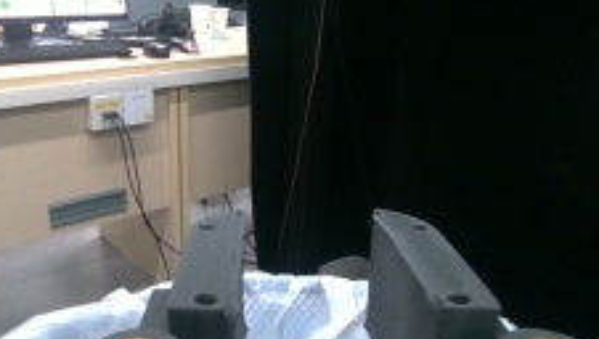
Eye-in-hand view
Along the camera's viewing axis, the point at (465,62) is 1.29 meters out.
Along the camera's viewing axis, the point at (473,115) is 1.29 meters out.
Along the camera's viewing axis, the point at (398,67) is 1.44 meters out.
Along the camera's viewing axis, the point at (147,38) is 1.71 meters out.
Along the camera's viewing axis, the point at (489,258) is 1.32 meters out.
